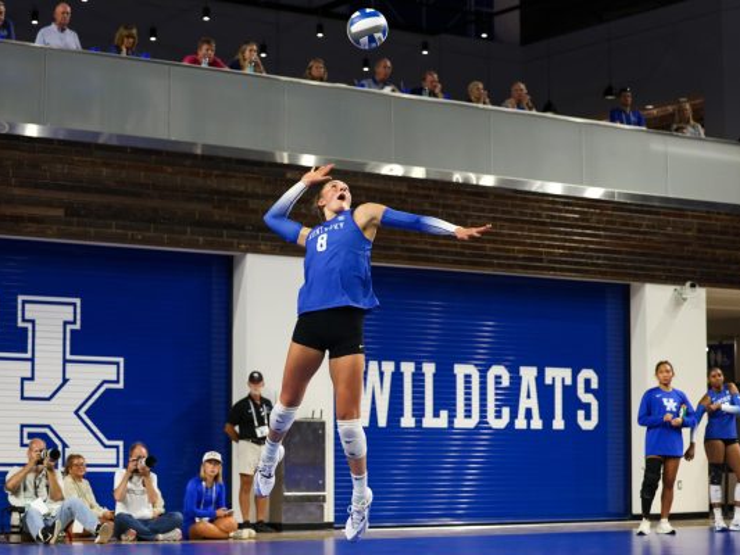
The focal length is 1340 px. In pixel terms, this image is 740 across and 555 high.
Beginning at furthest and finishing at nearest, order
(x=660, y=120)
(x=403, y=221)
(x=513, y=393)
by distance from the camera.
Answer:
(x=660, y=120)
(x=513, y=393)
(x=403, y=221)

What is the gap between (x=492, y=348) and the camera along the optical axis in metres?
21.0

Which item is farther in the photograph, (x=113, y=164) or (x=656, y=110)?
(x=656, y=110)

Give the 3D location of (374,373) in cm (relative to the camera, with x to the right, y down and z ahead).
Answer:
(6, 142, 1984)

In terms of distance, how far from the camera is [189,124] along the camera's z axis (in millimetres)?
18072

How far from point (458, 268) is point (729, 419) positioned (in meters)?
4.56

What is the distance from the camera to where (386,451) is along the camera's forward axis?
65.0 ft

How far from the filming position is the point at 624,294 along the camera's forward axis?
22.5m

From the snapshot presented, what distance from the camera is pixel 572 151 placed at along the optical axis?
21305 mm

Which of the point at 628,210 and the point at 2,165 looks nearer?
the point at 2,165

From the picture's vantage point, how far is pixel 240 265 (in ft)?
61.4

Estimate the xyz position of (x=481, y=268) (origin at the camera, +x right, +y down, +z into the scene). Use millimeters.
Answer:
(1703, -138, 20614)

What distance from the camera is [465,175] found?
20.3 metres

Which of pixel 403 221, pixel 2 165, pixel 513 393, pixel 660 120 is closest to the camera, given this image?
pixel 403 221

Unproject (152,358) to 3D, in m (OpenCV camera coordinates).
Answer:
(-2.94, 1.10, 18.15)

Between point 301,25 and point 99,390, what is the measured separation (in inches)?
604

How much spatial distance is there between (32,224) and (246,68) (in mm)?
3901

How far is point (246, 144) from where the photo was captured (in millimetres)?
18464

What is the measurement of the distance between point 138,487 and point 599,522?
835cm

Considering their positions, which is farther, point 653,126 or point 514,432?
point 653,126

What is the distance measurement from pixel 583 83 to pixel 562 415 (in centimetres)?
1292

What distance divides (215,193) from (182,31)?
11825 mm

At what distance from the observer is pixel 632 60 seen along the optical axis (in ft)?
102
